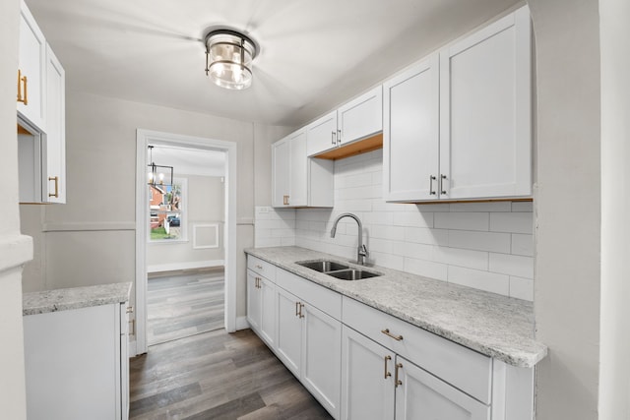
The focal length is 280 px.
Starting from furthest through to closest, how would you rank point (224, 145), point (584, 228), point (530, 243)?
1. point (224, 145)
2. point (530, 243)
3. point (584, 228)

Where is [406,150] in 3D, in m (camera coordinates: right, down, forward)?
(0.54, -0.35, 1.63)

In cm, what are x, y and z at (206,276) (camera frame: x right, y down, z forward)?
(-214, 132, 541)

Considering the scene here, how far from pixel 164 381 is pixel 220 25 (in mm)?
2584

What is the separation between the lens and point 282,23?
1531 mm

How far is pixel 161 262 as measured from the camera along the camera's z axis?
5797mm

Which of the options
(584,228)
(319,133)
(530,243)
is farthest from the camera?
(319,133)

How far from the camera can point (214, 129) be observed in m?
3.02

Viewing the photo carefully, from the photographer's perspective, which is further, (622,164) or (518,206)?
(518,206)

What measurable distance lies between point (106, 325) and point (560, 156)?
2.29 m

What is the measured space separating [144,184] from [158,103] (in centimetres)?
80

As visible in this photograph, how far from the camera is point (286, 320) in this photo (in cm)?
225

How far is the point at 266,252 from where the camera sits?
293cm

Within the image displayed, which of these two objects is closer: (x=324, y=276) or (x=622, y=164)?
(x=622, y=164)

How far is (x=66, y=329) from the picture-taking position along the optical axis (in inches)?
59.1

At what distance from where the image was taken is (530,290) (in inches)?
53.3

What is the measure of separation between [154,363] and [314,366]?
61.7 inches

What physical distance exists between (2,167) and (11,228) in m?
0.10

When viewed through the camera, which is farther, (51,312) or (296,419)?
(296,419)

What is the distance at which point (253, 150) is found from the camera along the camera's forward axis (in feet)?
10.6

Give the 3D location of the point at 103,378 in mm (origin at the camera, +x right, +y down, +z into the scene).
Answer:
(-1205, 961, 1572)

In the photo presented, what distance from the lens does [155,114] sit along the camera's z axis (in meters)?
2.74

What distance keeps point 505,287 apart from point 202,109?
2.95 metres
